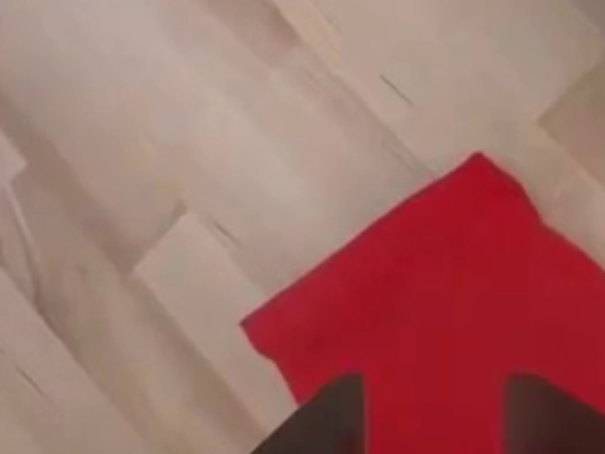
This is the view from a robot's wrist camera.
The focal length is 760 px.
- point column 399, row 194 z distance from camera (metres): 0.33
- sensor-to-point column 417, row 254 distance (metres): 0.30
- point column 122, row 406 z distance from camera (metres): 0.36
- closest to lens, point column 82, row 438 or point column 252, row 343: point column 252, row 343
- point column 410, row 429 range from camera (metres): 0.30
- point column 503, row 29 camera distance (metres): 0.32
